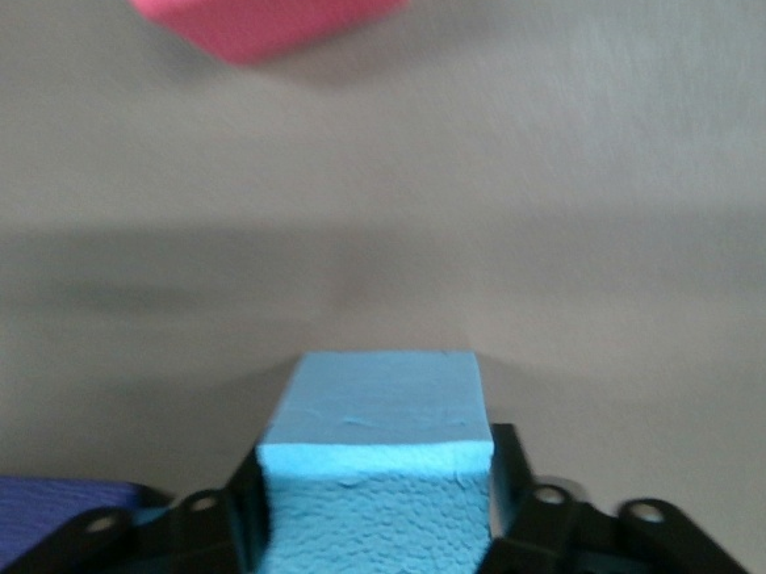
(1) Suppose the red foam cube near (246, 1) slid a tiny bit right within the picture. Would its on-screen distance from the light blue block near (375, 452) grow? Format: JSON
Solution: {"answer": "no"}
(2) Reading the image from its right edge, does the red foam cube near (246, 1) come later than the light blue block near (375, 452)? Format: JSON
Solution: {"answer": "yes"}
